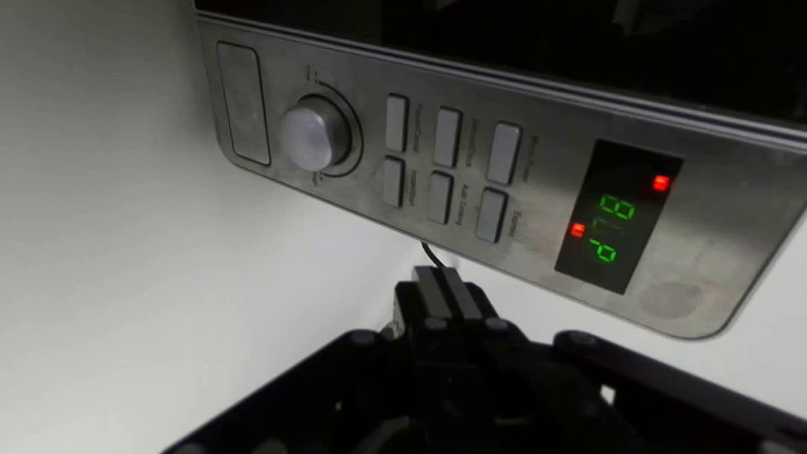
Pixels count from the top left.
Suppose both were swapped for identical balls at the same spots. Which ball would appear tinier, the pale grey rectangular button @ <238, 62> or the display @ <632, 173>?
the pale grey rectangular button
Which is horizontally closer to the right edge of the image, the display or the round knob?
the display
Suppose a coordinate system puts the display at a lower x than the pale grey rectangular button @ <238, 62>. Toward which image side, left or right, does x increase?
left
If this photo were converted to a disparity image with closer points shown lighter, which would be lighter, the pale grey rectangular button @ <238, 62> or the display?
the display
